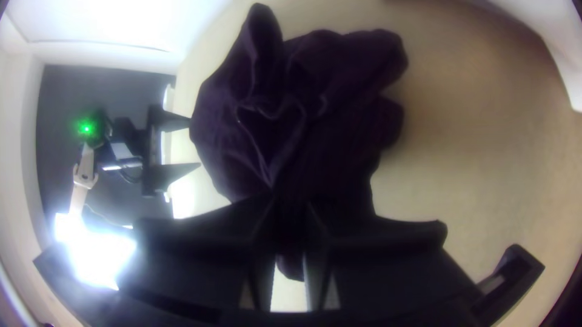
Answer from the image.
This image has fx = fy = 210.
Need the camera-distance difference: the surface at (158,36) minus the surface at (450,92).
0.747 m
The surface at (232,8) is how far from the camera?
0.388 m
Tell me how far into the scene the surface at (398,30) sits, measured from the camera.
0.139 m
Looking at this photo, what's the depth of the surface at (116,195)?
1.012 m
Checking: how far is the surface at (215,56) from my camera right now?
0.427 m
Less than 0.27 m from the camera: is that where the surface at (417,195) is? Yes or no?
yes
How far do you reckon the surface at (116,195) is from the surface at (215,56)?
1.318 m
